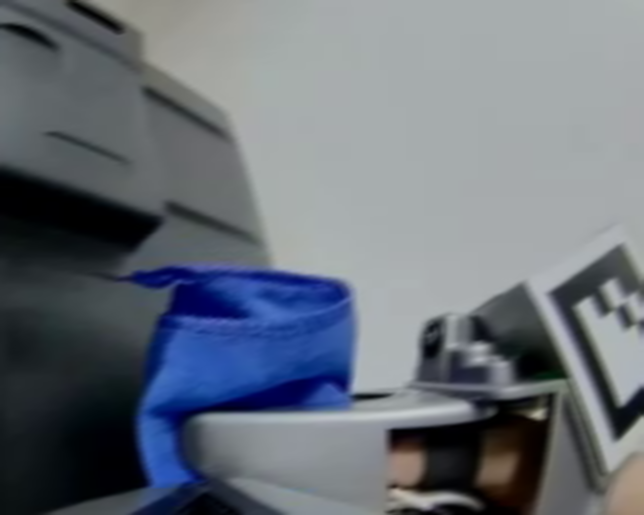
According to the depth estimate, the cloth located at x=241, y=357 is 0.114 meters from the camera.
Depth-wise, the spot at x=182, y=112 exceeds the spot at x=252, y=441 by 0.228 meters.
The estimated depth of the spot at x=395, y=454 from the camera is 0.105 meters.
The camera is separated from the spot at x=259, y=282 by 0.129 meters.
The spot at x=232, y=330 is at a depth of 0.113 meters.
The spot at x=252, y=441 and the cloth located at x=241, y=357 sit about 0.030 meters from each other.
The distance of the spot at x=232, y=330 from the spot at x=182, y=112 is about 0.306 meters.
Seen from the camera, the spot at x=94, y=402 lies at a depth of 0.126 meters.
